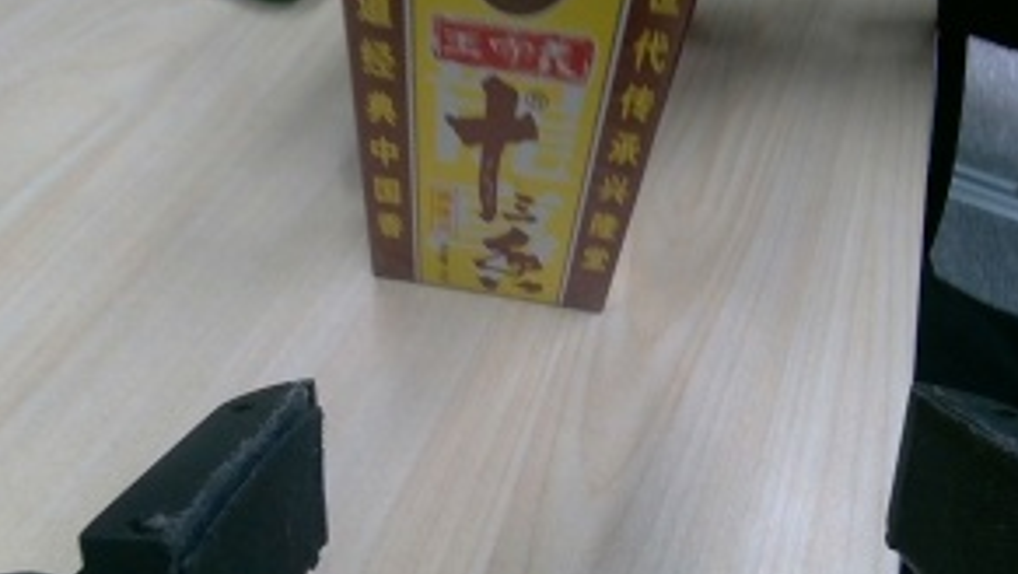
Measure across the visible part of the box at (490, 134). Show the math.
True size ≈ 5.9 cm
Endpoints: (358, 134), (652, 134)
Size in the image = 652 - 358 = 294 px
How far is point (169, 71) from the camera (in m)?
0.224
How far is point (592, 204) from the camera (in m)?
0.163
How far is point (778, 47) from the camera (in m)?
0.272
